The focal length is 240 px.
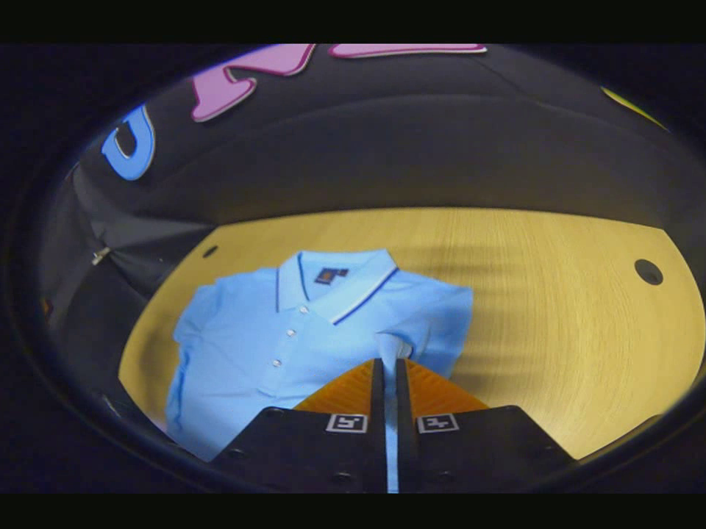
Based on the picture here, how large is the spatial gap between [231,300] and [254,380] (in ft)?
0.562

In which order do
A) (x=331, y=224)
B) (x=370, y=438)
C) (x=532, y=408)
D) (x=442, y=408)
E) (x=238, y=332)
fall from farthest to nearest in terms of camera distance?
(x=331, y=224), (x=238, y=332), (x=532, y=408), (x=442, y=408), (x=370, y=438)

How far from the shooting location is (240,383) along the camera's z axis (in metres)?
0.215

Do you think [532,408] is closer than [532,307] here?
Yes

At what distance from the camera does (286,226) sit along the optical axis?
505 millimetres

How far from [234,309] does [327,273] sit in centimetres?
16.0

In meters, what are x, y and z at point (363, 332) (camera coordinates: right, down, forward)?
(0.010, 0.080, 0.234)

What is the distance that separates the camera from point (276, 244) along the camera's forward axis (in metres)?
0.466

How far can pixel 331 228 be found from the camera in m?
0.437

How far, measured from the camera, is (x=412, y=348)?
0.188 m

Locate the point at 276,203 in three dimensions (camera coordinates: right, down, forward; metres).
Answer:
(-0.169, -0.149, 0.474)

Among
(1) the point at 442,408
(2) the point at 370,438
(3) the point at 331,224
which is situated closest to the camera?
(2) the point at 370,438

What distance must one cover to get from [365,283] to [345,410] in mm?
202

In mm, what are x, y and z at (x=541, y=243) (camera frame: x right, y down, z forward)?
(275, -38, 263)

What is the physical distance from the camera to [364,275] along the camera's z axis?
28.2cm

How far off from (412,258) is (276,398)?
0.264 m

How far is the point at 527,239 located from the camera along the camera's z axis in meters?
0.276

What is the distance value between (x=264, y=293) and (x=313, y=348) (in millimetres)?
137

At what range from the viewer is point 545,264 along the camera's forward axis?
23.6 cm

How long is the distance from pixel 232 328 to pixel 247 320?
29mm

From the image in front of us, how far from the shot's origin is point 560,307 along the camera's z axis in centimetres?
18.8

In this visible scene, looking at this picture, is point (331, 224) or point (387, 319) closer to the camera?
point (387, 319)

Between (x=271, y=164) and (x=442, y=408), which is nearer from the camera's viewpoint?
(x=442, y=408)
